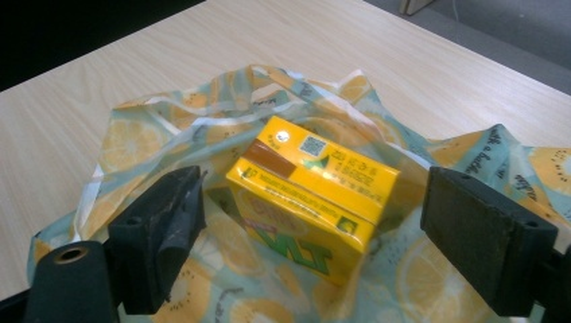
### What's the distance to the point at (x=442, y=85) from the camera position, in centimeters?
~30.0 cm.

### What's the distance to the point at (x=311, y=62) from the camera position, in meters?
~0.327 m.

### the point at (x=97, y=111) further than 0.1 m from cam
Yep.

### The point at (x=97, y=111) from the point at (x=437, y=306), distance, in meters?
~0.330 m.

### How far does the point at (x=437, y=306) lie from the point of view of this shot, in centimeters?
~13.5 cm.

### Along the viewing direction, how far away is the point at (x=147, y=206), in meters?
~0.072 m.

